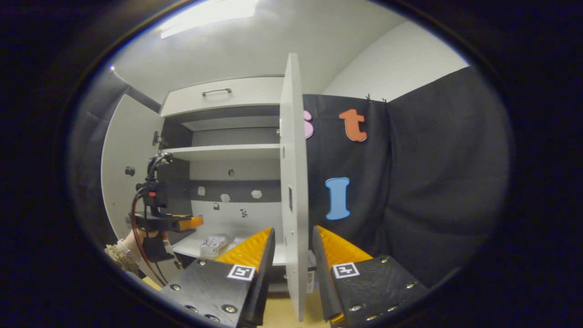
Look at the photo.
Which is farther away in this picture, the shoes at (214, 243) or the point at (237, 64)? point at (237, 64)
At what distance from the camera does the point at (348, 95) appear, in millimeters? 1508
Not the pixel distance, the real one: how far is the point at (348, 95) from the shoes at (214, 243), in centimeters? 199.1
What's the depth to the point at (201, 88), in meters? 0.411
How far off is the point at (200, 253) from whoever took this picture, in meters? 0.391
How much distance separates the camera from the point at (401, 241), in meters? 0.585
